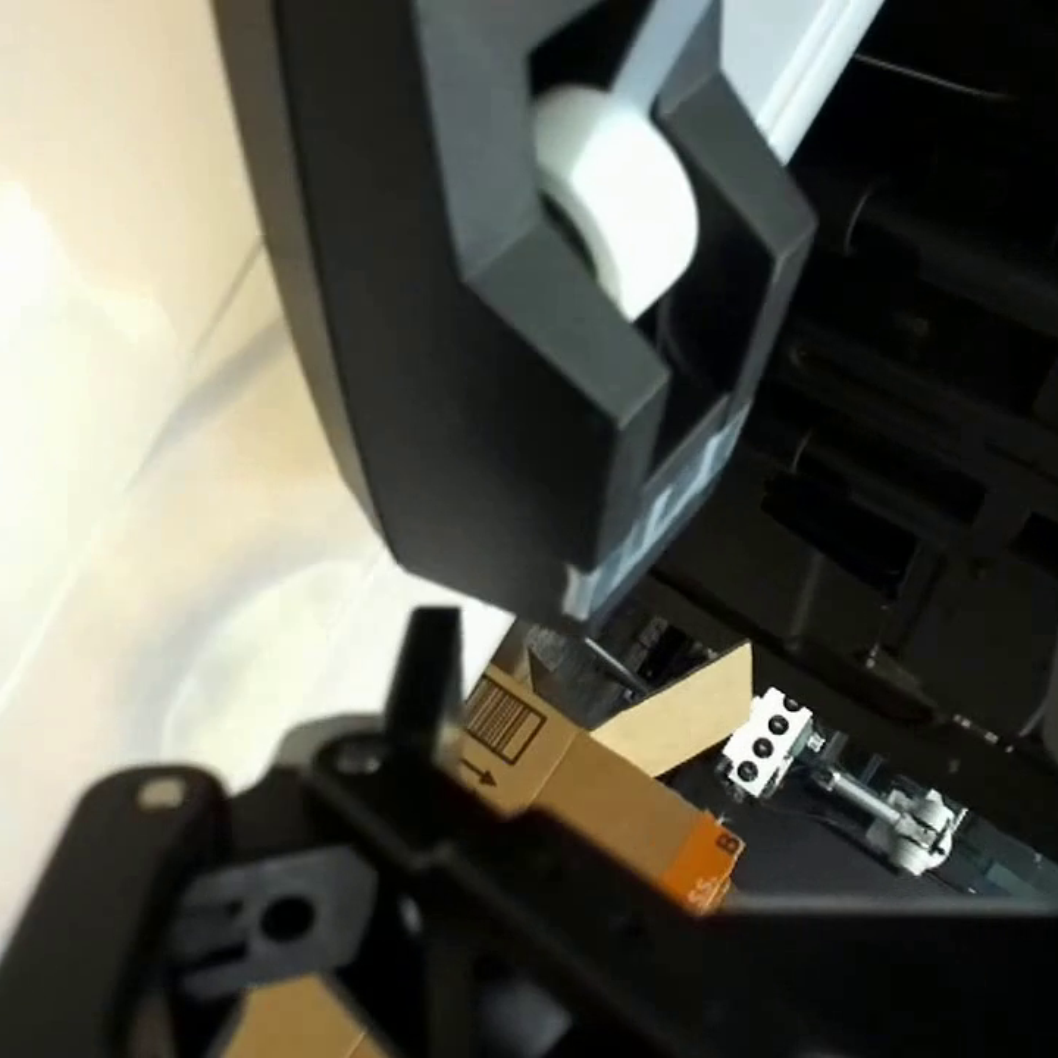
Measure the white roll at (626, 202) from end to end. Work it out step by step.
Real size ≈ 3.5 cm
Edge pixels: (556, 88), (675, 280)
Size in the image = √((675 − 556)² + (280 − 88)²) = 226 px
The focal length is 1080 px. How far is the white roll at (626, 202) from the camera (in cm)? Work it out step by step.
Depth = focal length × real size ÷ size in the image = 1080 × 3.5 ÷ 226 = 16.7 cm
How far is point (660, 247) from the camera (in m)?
0.163
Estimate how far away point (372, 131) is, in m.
0.134
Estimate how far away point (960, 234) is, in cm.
70.2
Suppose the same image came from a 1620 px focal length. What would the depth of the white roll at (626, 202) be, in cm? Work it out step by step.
Depth = focal length × real size ÷ size in the image = 1620 × 3.5 ÷ 226 = 25.1 cm
